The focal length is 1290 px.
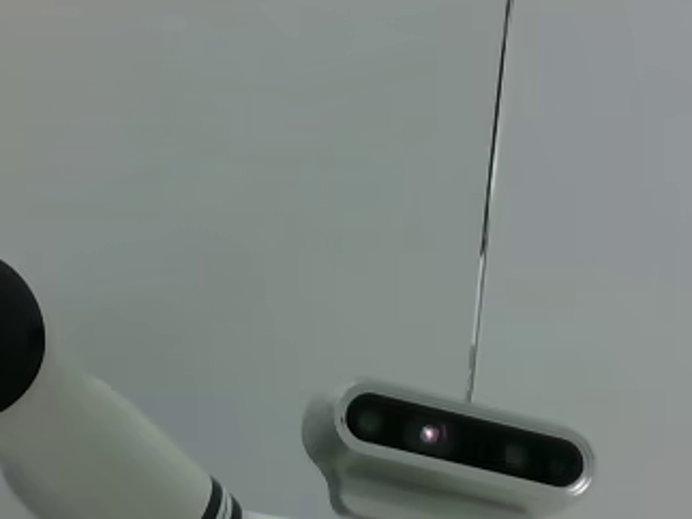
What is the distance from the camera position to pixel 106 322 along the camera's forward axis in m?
0.775

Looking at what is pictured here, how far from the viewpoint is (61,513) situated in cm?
48.9

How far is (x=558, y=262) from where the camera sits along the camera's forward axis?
0.780 meters

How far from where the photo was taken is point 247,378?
77.2cm

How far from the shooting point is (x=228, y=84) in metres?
0.787

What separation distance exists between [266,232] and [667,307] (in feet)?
0.797

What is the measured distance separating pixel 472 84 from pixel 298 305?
167mm

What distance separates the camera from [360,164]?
2.568 ft

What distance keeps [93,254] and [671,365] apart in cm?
35.2

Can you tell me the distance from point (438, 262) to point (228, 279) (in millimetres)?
126

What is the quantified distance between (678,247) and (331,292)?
0.208 metres

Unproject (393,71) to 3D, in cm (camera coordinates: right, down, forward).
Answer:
(2.8, -11.2, 78.7)

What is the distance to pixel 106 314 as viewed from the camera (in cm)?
77.6

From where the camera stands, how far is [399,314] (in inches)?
30.55

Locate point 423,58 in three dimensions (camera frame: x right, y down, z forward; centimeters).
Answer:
(4.6, -11.9, 78.8)

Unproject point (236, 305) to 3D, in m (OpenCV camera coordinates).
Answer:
(-0.066, 0.028, 0.776)

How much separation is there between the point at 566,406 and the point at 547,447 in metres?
0.303

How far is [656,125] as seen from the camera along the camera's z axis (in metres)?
0.787
